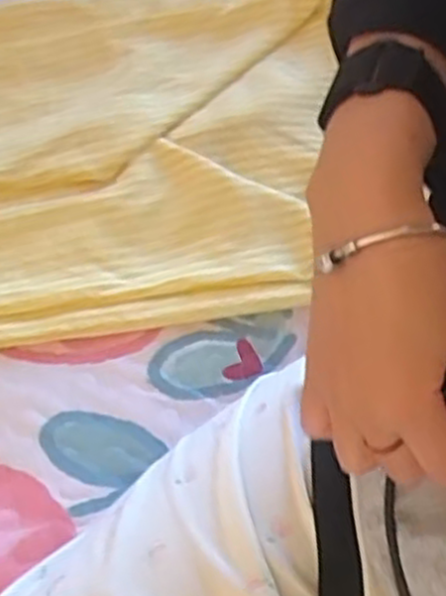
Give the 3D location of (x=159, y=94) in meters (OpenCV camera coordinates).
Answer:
(-0.053, -0.171, 0.640)

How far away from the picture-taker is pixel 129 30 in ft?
2.193

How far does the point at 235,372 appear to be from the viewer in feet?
1.828

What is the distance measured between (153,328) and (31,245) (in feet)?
0.384

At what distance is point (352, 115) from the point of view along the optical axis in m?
0.317

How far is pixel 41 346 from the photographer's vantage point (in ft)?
1.836

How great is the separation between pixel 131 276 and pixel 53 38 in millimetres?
242

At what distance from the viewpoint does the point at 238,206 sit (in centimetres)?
58.5

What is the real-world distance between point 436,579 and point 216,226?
0.324 metres

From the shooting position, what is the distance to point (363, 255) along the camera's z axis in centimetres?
28.9

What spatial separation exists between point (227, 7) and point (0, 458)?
1.396 feet

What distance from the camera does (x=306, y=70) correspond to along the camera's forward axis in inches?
25.07

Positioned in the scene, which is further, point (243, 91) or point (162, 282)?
point (243, 91)

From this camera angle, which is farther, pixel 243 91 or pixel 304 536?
pixel 243 91

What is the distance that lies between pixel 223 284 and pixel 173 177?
9.9 cm

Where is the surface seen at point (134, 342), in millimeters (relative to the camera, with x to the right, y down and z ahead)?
(-63, 32, 558)

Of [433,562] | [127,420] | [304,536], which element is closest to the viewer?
[433,562]

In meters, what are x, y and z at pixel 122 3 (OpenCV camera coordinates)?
(-0.088, -0.262, 0.680)

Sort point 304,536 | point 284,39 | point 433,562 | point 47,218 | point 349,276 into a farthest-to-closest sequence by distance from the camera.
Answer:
point 284,39
point 47,218
point 304,536
point 433,562
point 349,276

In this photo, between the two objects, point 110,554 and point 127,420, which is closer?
point 110,554

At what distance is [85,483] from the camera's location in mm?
524

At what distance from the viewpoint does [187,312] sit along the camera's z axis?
562mm

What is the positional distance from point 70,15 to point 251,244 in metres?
0.275
